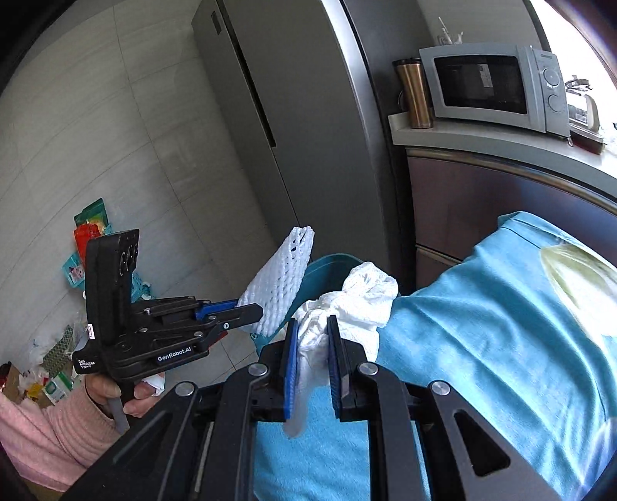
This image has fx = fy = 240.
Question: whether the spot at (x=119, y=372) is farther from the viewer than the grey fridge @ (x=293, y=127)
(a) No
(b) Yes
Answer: a

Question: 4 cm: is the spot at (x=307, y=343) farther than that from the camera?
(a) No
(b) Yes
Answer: b

